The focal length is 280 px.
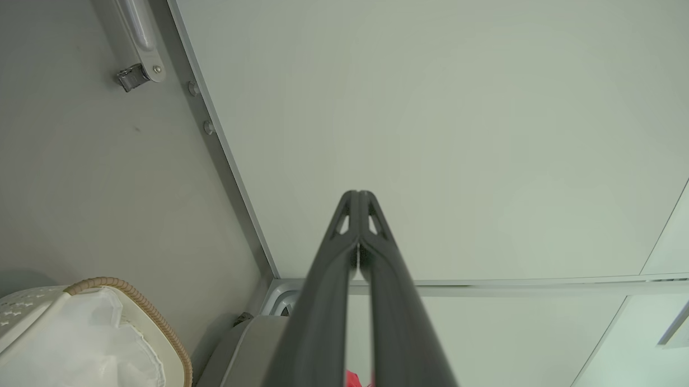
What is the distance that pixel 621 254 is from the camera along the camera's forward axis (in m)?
0.708

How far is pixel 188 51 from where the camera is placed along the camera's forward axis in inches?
21.30

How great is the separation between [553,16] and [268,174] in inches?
25.37

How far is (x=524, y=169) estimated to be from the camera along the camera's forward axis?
23.45 inches

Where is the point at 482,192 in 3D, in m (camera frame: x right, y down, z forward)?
(0.327, -0.003, 0.645)

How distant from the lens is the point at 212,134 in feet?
2.317

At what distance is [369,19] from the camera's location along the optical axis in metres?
0.471

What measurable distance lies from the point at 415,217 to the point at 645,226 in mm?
578

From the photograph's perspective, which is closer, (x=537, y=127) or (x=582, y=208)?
(x=537, y=127)

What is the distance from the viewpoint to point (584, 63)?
0.453 metres

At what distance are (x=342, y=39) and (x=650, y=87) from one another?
56.9 cm

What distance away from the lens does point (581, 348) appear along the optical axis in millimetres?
919

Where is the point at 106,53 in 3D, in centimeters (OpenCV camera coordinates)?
(-39.6, -23.2, 43.7)

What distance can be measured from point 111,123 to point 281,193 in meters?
0.369

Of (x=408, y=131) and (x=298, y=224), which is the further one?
(x=298, y=224)

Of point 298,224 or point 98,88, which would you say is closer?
point 98,88

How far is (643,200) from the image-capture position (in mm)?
605
